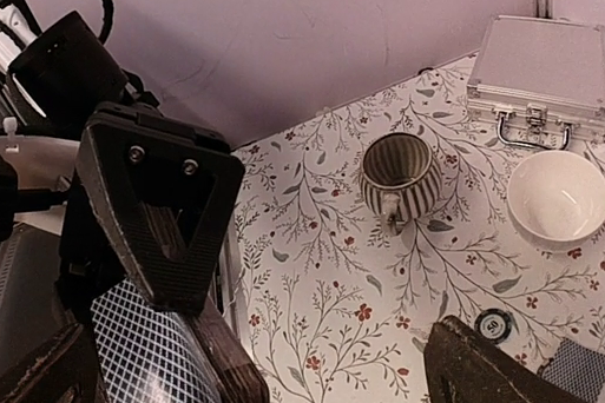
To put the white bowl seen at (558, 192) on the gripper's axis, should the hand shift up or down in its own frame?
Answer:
down
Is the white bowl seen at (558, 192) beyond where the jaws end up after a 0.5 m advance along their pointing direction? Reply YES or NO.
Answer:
NO
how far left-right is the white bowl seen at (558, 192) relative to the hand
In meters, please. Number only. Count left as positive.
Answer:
-0.340
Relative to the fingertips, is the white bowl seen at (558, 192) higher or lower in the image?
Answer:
higher
